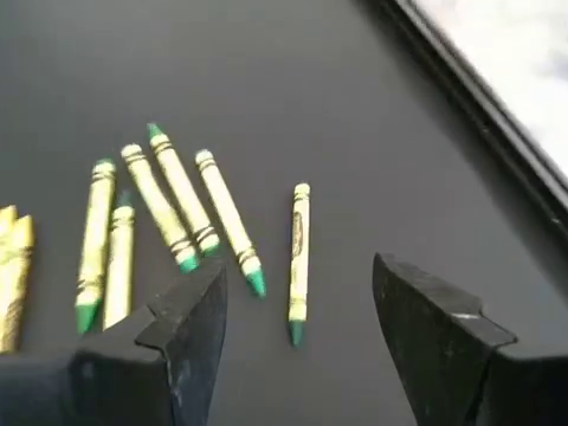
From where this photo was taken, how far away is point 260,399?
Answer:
6.9 inches
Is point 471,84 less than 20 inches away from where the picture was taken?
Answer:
yes
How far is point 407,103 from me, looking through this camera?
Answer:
11.3 inches
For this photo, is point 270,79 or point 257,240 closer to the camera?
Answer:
point 257,240
